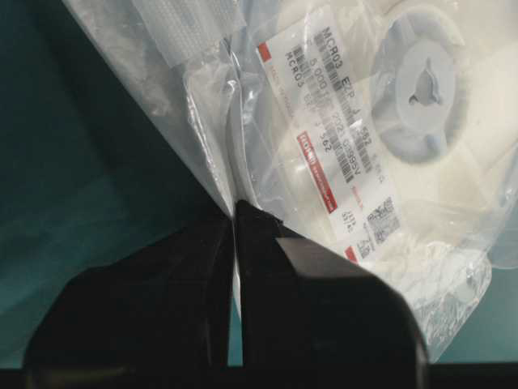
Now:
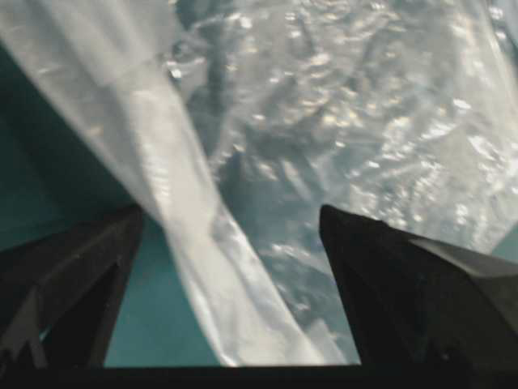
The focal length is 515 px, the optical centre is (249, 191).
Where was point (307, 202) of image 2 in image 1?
hidden
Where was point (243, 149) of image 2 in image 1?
hidden
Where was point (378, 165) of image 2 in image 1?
hidden
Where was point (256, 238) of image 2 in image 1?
hidden
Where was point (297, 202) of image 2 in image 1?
hidden
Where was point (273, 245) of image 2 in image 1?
hidden
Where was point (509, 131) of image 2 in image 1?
out of view
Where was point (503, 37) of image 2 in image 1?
out of view
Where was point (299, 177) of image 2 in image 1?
hidden
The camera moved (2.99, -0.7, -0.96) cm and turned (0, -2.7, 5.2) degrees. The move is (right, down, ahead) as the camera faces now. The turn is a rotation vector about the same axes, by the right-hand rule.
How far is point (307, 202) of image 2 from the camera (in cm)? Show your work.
Same point in image 1: hidden, so can't triangulate
Depth ≈ 22.0 cm
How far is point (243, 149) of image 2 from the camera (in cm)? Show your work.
Same point in image 1: hidden, so can't triangulate
Depth ≈ 20.1 cm
